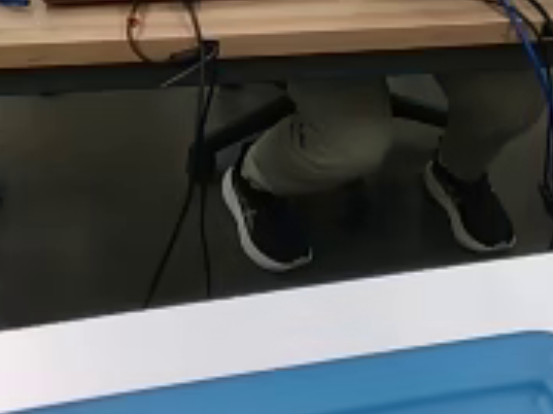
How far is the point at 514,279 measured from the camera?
626mm

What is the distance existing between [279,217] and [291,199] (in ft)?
0.528

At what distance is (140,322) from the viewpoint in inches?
23.33

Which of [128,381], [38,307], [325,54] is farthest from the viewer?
[38,307]

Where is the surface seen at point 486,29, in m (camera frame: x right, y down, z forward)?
(0.234, -0.198, 1.034)

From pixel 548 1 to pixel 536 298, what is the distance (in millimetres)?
563

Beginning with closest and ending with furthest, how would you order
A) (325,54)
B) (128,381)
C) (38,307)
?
(128,381)
(325,54)
(38,307)

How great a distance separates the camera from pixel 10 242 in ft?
5.853

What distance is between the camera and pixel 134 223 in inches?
72.33

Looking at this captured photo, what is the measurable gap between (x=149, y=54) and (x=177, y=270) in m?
0.804

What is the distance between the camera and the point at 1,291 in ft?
5.536

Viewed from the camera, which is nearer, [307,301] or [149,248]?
[307,301]

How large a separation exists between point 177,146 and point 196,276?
39.8 centimetres

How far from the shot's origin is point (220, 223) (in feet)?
6.023

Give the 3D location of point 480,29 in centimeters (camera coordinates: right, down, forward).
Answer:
(22.7, -19.8, 103.3)

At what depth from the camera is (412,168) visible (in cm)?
197.8

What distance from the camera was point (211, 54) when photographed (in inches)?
38.95

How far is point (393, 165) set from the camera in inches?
78.12

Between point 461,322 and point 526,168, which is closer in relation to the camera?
point 461,322

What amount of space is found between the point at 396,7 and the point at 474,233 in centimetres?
81.4

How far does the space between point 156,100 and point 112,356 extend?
5.349 ft

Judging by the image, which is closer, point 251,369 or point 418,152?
point 251,369

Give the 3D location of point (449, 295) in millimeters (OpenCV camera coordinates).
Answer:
(112, 57, 615)
